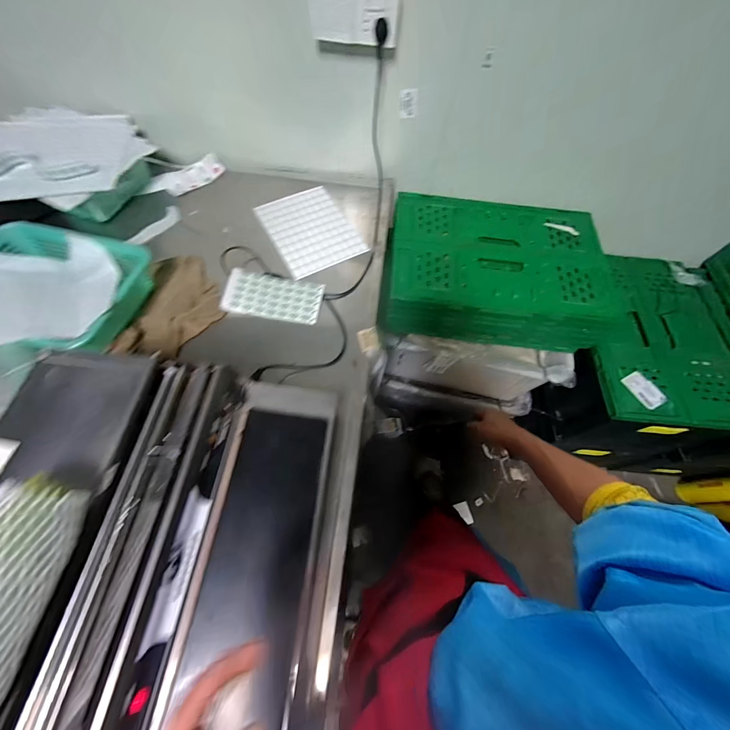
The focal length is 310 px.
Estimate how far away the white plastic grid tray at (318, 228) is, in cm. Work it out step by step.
Endpoints: (289, 195), (333, 266)
True span ~ 22.3 cm
Span in pixels = sqrt((333 - 289)**2 + (266 - 195)**2) = 84 px
Distance = focal length * true span / span in pixels = 310 * 22.3 / 84 = 82.3 cm
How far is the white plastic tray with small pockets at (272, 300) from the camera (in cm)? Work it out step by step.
Endpoints: (223, 289), (320, 308)
True span ~ 23.3 cm
Span in pixels = sqrt((320 - 223)**2 + (308 - 289)**2) = 99 px
Distance = focal length * true span / span in pixels = 310 * 23.3 / 99 = 73.0 cm
